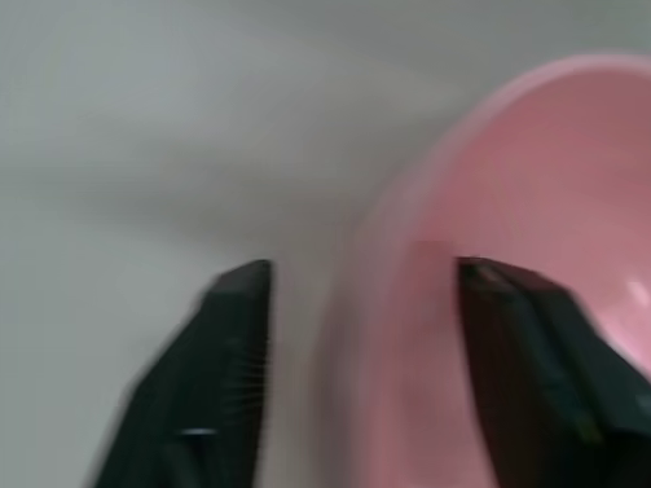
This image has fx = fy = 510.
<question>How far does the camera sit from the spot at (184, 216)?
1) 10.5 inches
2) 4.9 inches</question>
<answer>2</answer>
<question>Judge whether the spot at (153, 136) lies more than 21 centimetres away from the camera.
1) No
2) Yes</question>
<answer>1</answer>
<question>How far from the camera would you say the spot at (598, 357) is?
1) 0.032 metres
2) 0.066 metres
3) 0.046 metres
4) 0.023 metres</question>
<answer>2</answer>
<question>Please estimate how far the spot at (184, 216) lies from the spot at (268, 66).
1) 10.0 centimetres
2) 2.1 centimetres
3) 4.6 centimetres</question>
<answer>3</answer>
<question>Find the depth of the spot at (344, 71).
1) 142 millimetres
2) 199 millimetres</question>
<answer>1</answer>
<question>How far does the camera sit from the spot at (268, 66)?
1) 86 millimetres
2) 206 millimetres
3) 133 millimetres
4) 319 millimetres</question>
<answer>3</answer>
